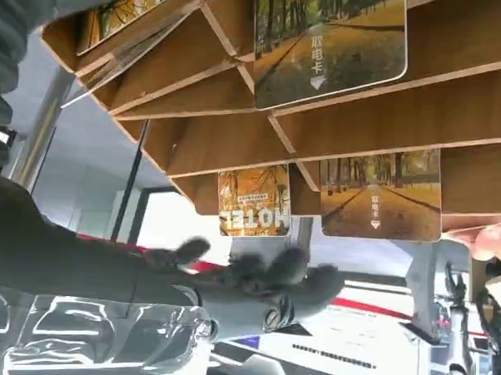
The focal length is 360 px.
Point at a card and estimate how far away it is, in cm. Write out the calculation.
Pixel: (379, 195)
Edge pixels: (320, 195), (440, 195)
Size in pixels = 440 - 320 = 120 px
Physical size ≈ 5.1 cm
Depth = focal length · physical size / size in pixels = 360 · 5.1 / 120 = 15.3 cm
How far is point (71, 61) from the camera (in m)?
0.186
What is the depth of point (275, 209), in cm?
18.9
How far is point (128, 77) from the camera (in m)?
0.197
